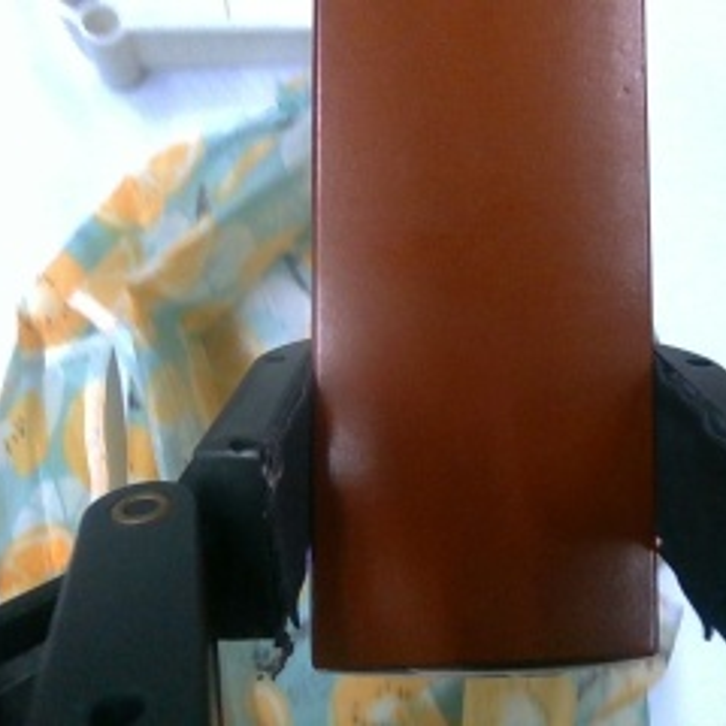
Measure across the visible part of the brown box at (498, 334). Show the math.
Physical size ≈ 4.6 cm
Edge pixels: (316, 334), (651, 334)
Size in pixels = 651 − 316 = 335 px
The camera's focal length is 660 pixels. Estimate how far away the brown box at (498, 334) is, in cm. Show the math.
Depth = focal length × physical size / size in pixels = 660 × 4.6 / 335 = 9.1 cm
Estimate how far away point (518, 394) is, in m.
0.09
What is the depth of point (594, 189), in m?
0.09
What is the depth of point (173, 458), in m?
0.20
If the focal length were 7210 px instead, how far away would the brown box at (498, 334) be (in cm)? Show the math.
Depth = focal length × physical size / size in pixels = 7210 × 4.6 / 335 = 99.0 cm
